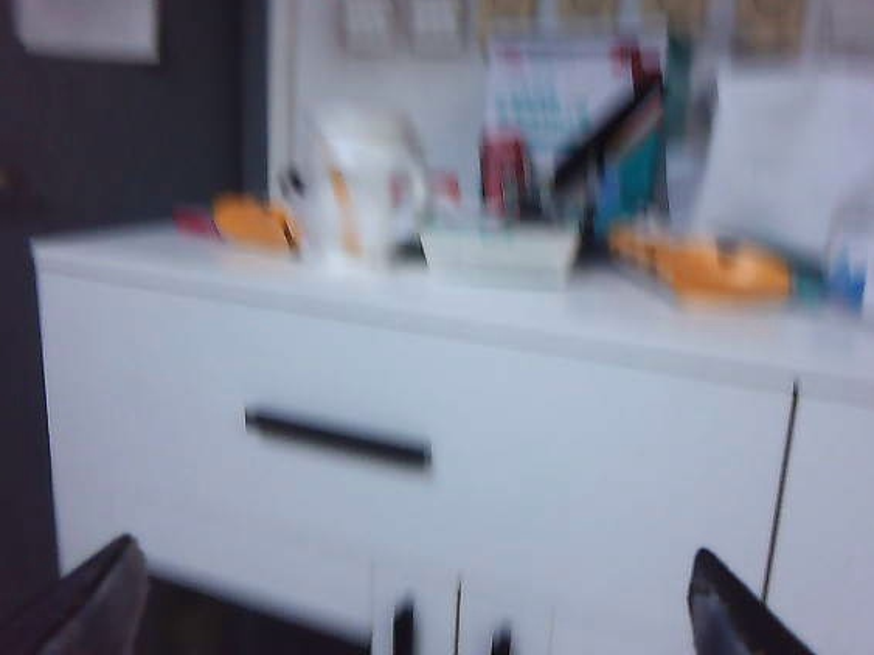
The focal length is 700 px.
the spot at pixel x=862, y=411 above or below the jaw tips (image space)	above
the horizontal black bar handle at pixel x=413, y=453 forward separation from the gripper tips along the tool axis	0.29 metres
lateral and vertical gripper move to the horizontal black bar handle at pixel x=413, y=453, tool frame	0.04 metres left; 0.28 metres down
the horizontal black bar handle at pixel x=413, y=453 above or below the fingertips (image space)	above
